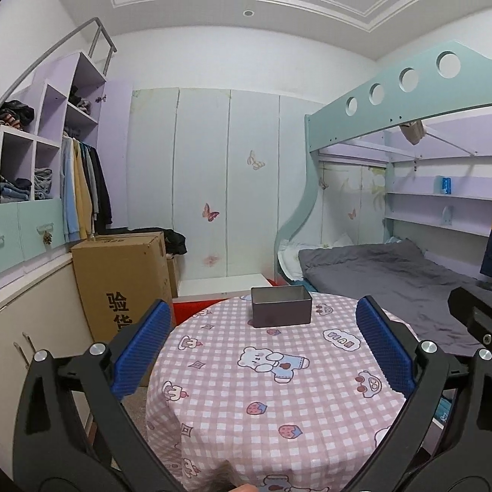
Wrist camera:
> how wide is the grey tin, more than 22 cm? (Y/N)
N
> In terms of distance to the camera, which is greater: the round table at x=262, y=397 or the grey tin?
the grey tin
> How far apart, point to point, are the grey tin at x=281, y=305 and the round table?
approx. 23.7 cm
